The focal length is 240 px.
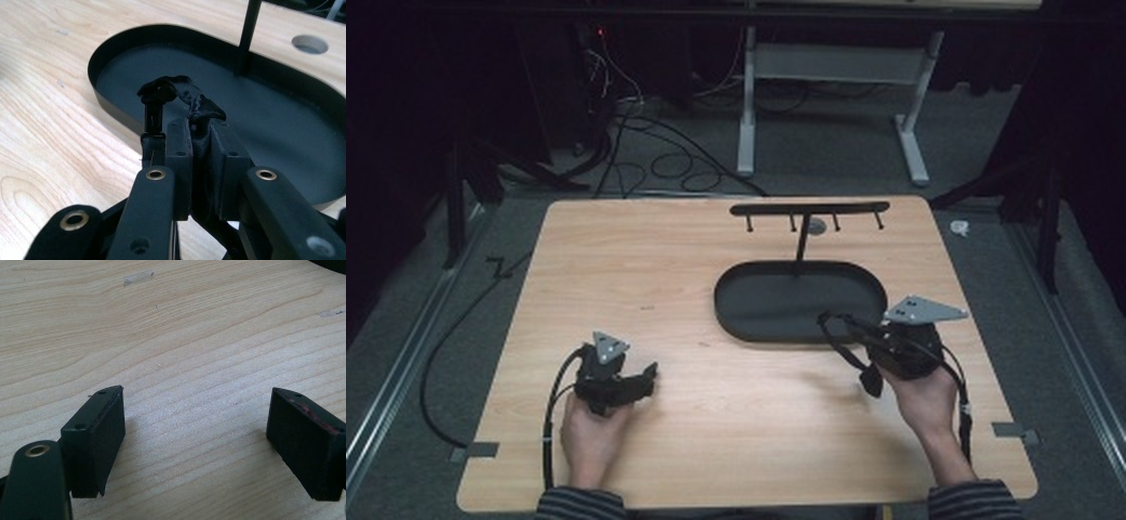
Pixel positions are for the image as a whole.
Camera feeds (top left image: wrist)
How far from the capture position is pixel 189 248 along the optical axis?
172 millimetres

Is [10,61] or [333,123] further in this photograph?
[10,61]

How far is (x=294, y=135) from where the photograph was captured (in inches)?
9.00

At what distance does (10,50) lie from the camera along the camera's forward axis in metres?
0.34

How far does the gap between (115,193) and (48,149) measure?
0.09 metres

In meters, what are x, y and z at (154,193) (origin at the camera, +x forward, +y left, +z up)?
(0.065, 0.005, -0.017)

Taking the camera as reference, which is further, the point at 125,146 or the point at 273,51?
the point at 273,51

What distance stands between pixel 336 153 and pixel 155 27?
25.7 cm

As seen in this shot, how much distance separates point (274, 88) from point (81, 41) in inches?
10.86

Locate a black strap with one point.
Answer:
(182, 98)

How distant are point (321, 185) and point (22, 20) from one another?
480 millimetres

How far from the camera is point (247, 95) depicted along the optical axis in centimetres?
26.5

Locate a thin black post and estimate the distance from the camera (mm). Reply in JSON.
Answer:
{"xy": [247, 31], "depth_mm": 238}

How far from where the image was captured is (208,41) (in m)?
0.29

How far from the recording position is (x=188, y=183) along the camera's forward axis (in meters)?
0.08

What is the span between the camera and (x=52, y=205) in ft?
0.64

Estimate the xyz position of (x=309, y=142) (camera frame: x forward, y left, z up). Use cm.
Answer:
(22.3, -13.2, -1.2)

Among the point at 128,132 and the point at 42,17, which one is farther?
the point at 42,17

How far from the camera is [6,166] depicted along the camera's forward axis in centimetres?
21.9
